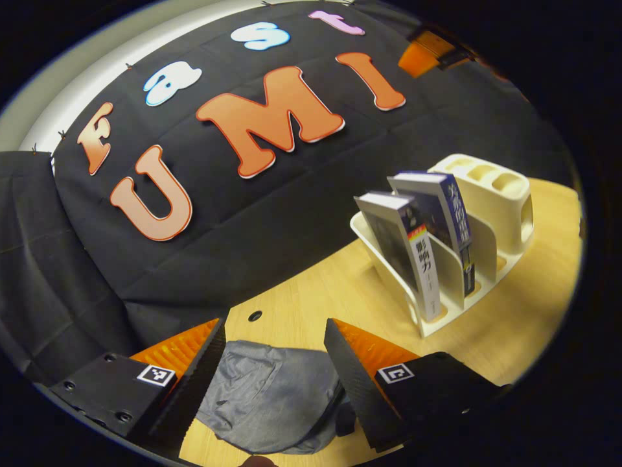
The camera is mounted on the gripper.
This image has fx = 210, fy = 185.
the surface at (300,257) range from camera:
0.700 m
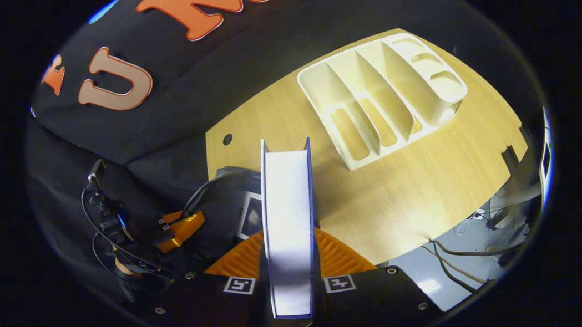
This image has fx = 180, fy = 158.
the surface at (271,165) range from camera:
0.133 m
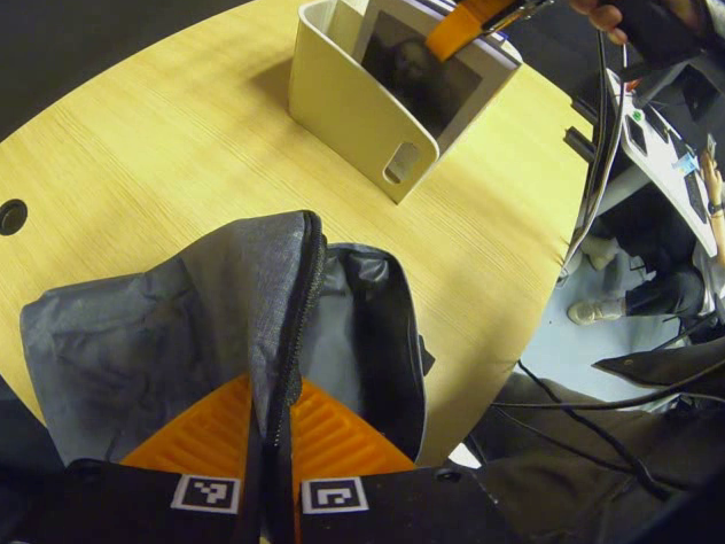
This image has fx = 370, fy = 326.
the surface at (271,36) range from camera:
0.501 m
